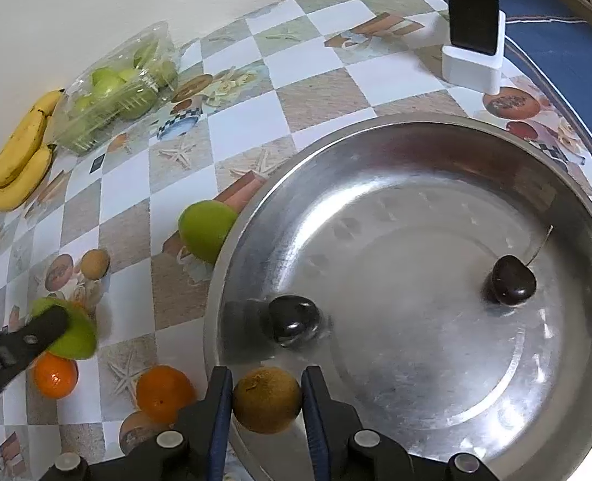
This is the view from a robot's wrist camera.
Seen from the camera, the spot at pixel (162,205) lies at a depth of 266 mm.
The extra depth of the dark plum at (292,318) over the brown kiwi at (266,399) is 70 mm.
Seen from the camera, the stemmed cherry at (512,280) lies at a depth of 147 mm.
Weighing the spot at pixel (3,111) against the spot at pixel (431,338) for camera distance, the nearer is the spot at pixel (431,338).
